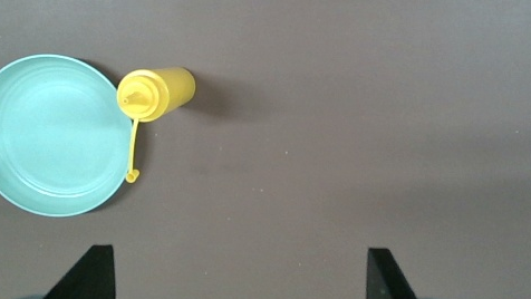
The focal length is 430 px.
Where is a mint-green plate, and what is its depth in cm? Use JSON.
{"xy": [50, 126], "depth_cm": 53.4}
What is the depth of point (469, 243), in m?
0.540
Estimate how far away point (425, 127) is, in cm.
52.4
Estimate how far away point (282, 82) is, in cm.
52.3
